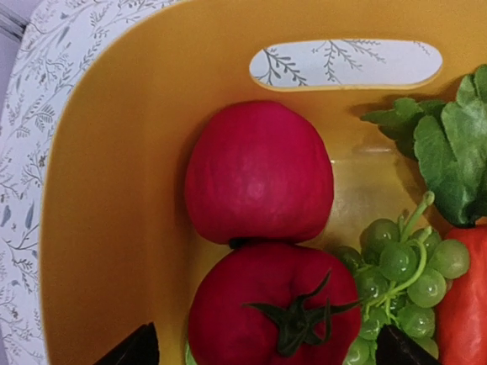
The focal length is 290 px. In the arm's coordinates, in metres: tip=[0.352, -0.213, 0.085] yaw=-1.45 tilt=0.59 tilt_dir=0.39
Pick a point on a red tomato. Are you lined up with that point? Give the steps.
Red tomato: at (269, 328)
Going straight down, the gripper lands at: (269, 339)
Gap right in the image ≈ -0.001 m
Gap up in the image ≈ 0.004 m
Image right, in the arm's axes = (cos(yaw), sin(yaw)) = (cos(-1.45), sin(-1.45)) = (0.121, -0.993)
Image up, in the arm's axes = (-sin(yaw), cos(yaw)) = (0.993, 0.121)
Move = gap right · image right + gap up · image up = -0.001 · (0.121, -0.993) + 0.004 · (0.993, 0.121) = (0.004, 0.001) m
Target = tip + move = (0.352, -0.213) + (0.004, 0.001) = (0.356, -0.212) m
Length of the move = √(0.004² + 0.001²) = 0.004 m
Lined up (within 0.02 m)? 0.004 < 0.02, so yes
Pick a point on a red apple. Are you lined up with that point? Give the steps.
Red apple: at (256, 172)
Going straight down, the gripper lands at: (269, 339)
Gap right in the image ≈ -0.006 m
Gap up in the image ≈ 0.063 m
Image right, in the arm's axes = (cos(yaw), sin(yaw)) = (cos(-1.45), sin(-1.45)) = (0.121, -0.993)
Image up, in the arm's axes = (-sin(yaw), cos(yaw)) = (0.993, 0.121)
Move = gap right · image right + gap up · image up = -0.006 · (0.121, -0.993) + 0.063 · (0.993, 0.121) = (0.062, 0.014) m
Target = tip + move = (0.352, -0.213) + (0.062, 0.014) = (0.414, -0.199) m
Length of the move = √(0.062² + 0.014²) = 0.064 m
Lined up (within 0.02 m)? 0.064 ≥ 0.02, so no
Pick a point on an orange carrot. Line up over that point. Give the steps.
Orange carrot: at (470, 311)
Going straight down, the gripper lands at: (269, 339)
Gap right in the image ≈ 0.098 m
Gap up in the image ≈ -0.004 m
Image right, in the arm's axes = (cos(yaw), sin(yaw)) = (cos(-1.45), sin(-1.45)) = (0.121, -0.993)
Image up, in the arm's axes = (-sin(yaw), cos(yaw)) = (0.993, 0.121)
Move = gap right · image right + gap up · image up = 0.098 · (0.121, -0.993) + (-0.004) · (0.993, 0.121) = (0.008, -0.098) m
Target = tip + move = (0.352, -0.213) + (0.008, -0.098) = (0.360, -0.311) m
Length of the move = √(0.008² + (-0.098)²) = 0.098 m
Lined up before moving (within 0.02 m)? 0.098 ≥ 0.02, so no
